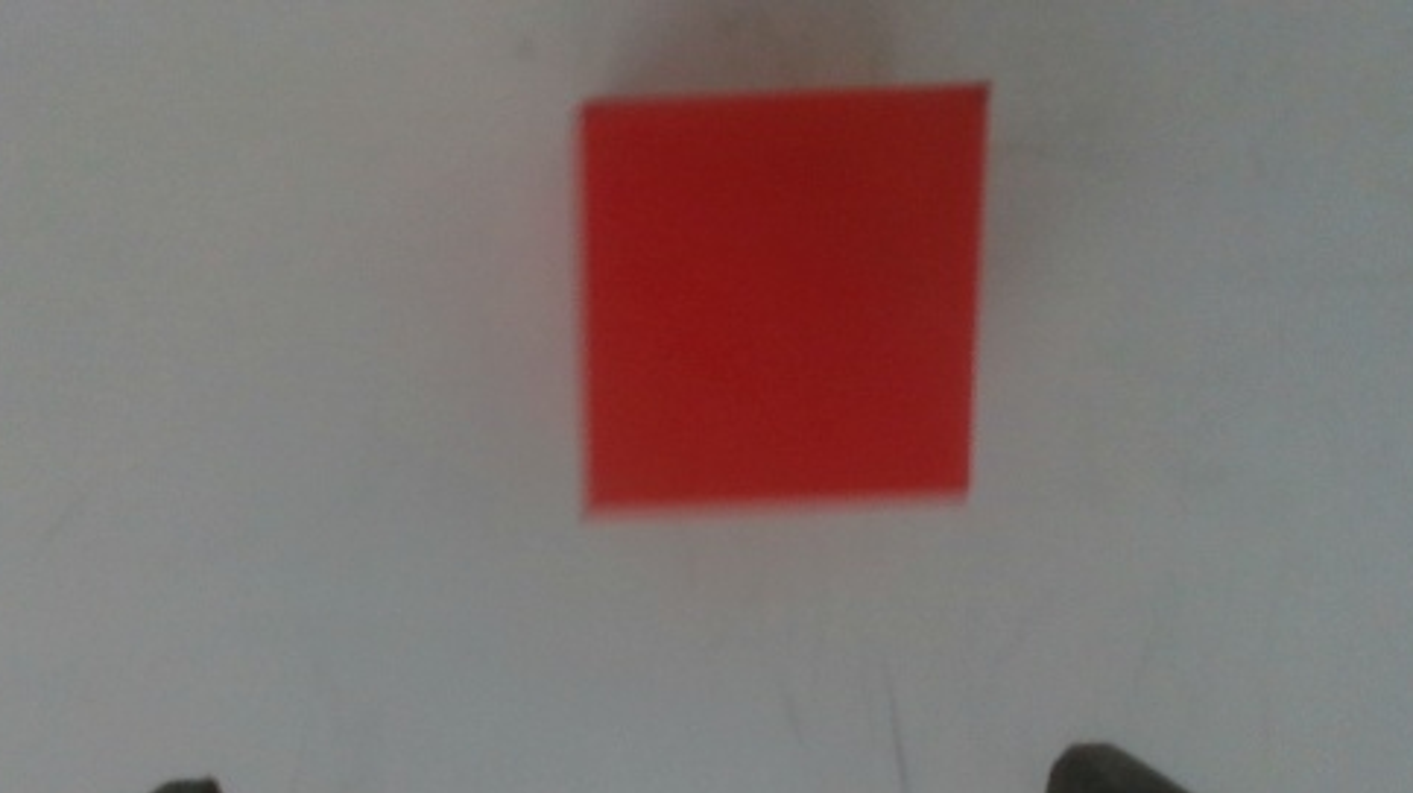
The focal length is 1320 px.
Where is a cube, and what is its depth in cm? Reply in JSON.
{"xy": [785, 294], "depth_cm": 16.5}
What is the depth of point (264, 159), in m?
0.210
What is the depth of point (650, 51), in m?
0.207
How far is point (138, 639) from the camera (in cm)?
22.6
